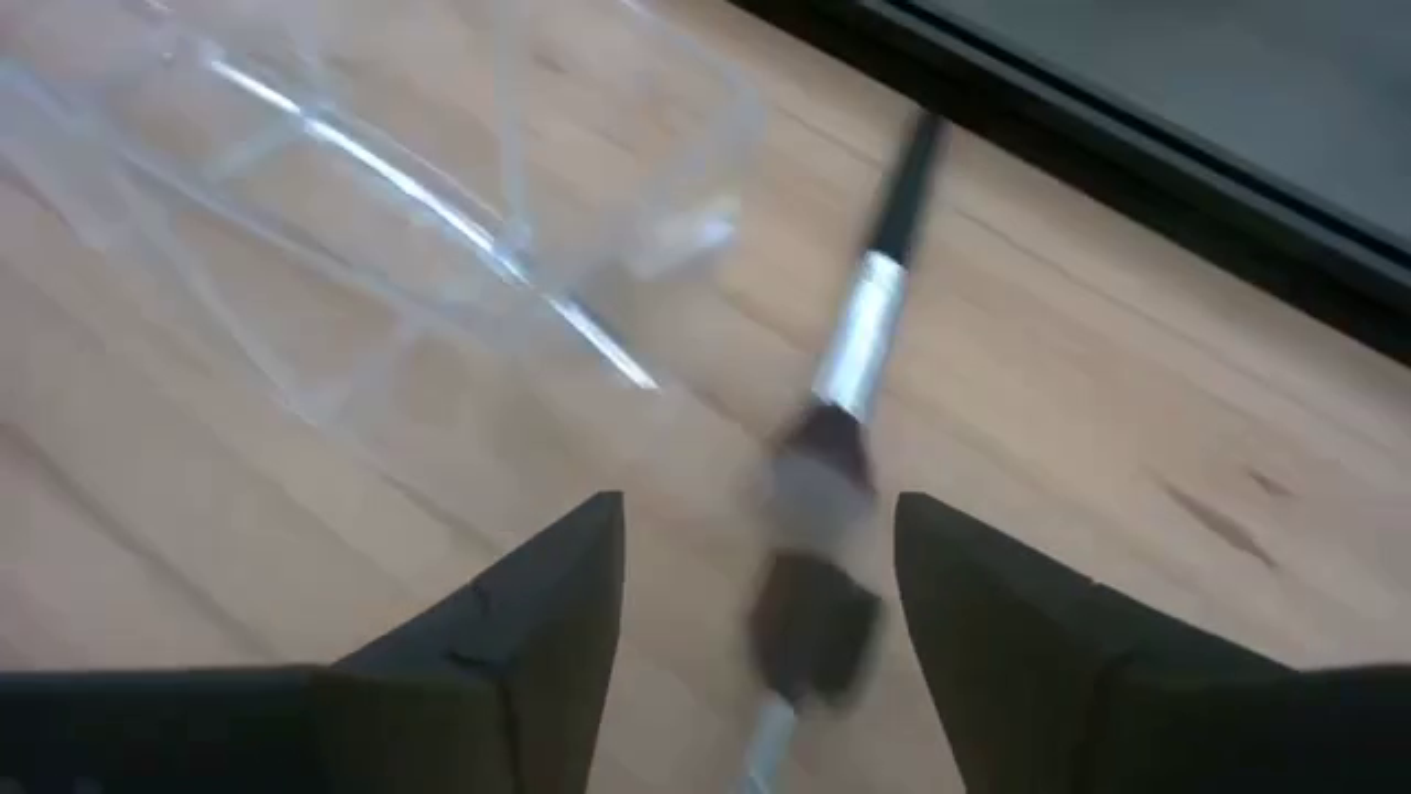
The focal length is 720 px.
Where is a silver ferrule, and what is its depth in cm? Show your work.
Location: (860, 349)
Edge pixels: (838, 325), (892, 343)
Span in the image = √((892 − 838)² + (343 − 325)²) = 57 px
True span ≈ 1.5 cm
Depth = focal length × true span ÷ span in the image = 720 × 1.5 ÷ 57 = 18.9 cm
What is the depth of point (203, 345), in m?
0.16
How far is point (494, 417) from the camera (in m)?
0.16
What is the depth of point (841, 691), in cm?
14.0
